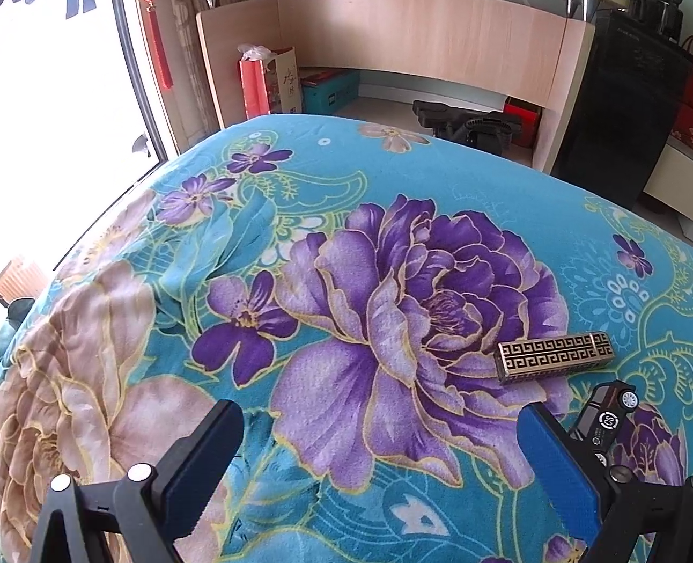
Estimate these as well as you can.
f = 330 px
**Question:** Quick one: depth of the black toy car at x=605, y=419 in centimeters? Round it.
**Answer:** 11 cm

**Question:** Pixel x=257, y=227 — depth in centimeters? Round it.
**Answer:** 25 cm

**Question:** From the camera's point of view, which is nearer: pixel x=107, y=288 or pixel x=379, y=536?
**Answer:** Pixel x=379, y=536

**Question:** What's the camera-distance offset of pixel x=192, y=208 beyond pixel x=442, y=305 in centimeters? Round it.
**Answer:** 7 cm

**Question:** closest to cam between pixel x=482, y=392 and pixel x=139, y=232?
**Answer:** Pixel x=482, y=392

**Question:** I want to know how far the black toy car at x=605, y=419 is from pixel x=379, y=536. Measure in centimeters. Round it.
**Answer:** 12 cm

**Question:** Pixel x=257, y=227 from pixel x=192, y=208, distance in centimeters? Round it.
**Answer:** 8 cm

